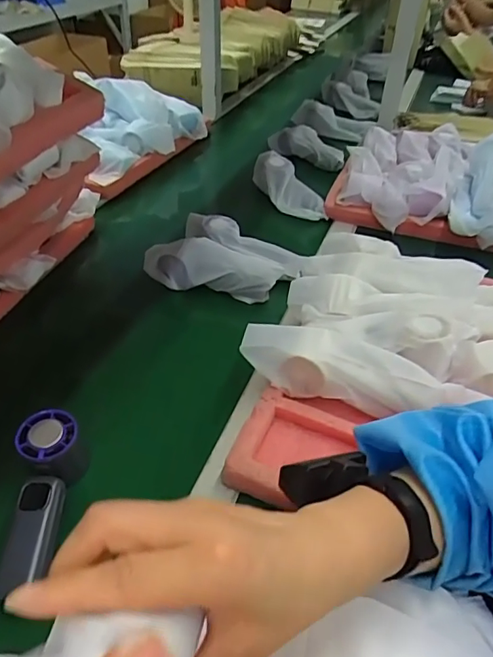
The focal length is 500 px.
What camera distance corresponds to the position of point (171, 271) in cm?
68.6

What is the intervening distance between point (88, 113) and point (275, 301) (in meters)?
0.343

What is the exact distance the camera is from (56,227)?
739mm

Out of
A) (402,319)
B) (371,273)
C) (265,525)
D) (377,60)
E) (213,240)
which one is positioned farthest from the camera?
(377,60)

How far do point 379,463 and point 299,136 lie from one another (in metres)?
0.861

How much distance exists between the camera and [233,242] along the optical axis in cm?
71.0

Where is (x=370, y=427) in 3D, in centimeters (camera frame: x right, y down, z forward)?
(10.1, 8.0, 40.1)

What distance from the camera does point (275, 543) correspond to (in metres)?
0.238

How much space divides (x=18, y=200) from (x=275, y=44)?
1.305 m

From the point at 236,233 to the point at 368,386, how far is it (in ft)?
1.100

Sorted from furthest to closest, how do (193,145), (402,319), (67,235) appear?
(193,145) → (67,235) → (402,319)

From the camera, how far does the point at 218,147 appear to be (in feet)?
4.299

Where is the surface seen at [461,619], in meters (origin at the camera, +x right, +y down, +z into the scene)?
(0.143, 0.193, 0.329)

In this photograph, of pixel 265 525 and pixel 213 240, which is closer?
pixel 265 525

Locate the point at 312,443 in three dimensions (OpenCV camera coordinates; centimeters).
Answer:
(6.5, 11.4, 48.9)

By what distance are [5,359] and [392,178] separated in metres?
0.740

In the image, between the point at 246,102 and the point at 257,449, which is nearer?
the point at 257,449

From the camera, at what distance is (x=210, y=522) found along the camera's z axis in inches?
8.82

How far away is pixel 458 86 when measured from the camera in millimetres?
1567

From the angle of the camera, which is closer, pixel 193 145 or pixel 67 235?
pixel 67 235

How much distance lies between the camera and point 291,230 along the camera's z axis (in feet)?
2.917

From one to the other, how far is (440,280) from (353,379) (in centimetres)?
20.2

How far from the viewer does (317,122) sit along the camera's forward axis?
117.8cm
